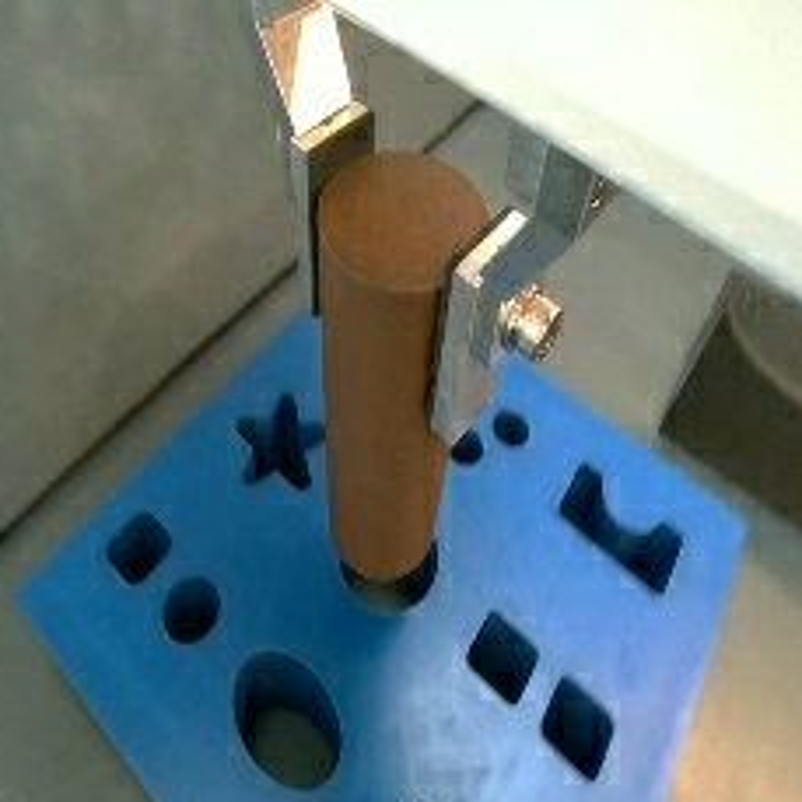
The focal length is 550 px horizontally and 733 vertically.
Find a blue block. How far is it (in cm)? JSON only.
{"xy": [523, 723], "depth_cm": 20.1}
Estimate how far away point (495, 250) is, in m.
0.11
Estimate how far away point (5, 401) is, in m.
0.28
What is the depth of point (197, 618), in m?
0.24
